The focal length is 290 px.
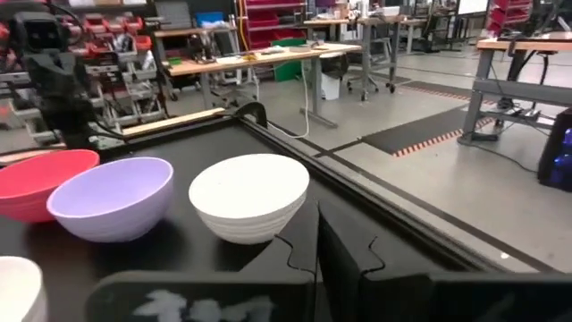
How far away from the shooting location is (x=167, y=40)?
11.218ft

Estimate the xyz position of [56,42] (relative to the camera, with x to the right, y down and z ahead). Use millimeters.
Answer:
(-360, -189, 449)

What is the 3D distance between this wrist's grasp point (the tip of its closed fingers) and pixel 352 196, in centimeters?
33.9

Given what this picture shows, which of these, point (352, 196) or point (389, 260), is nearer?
point (389, 260)

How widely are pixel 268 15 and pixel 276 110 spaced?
164.1cm

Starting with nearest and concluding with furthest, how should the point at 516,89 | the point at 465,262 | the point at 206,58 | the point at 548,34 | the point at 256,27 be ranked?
the point at 465,262 < the point at 548,34 < the point at 516,89 < the point at 206,58 < the point at 256,27

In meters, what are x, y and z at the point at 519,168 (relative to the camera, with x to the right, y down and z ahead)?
(1.536, 0.036, 1.895)

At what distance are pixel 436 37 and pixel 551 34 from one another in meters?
3.486

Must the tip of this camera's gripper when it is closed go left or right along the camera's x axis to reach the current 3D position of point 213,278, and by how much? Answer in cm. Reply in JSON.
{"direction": "left", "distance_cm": 2.0}

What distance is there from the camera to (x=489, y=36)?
181.1 centimetres

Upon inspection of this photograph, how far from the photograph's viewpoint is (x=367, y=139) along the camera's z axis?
241.8 cm

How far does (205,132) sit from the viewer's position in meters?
0.704

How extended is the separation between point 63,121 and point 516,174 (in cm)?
229.8

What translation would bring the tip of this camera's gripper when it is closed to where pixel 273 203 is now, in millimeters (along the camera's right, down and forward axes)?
(-29, 37, 292)

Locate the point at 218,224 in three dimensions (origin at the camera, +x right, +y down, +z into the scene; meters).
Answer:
(-0.074, 0.067, 0.315)

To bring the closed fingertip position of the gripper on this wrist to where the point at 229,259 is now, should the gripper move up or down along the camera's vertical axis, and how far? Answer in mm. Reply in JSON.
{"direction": "down", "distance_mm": 95}

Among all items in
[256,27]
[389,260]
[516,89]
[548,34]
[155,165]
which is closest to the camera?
[389,260]

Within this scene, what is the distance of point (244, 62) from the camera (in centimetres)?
219.5

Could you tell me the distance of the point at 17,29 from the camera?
429 millimetres

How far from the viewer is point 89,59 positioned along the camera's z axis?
1.584ft

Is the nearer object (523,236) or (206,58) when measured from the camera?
(523,236)

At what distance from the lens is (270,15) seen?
3.944m

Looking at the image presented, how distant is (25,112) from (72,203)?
187.4 centimetres

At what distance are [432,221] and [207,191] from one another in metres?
1.451

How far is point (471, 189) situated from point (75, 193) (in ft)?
6.373

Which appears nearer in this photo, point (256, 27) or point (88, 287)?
point (88, 287)

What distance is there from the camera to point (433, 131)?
2475 millimetres
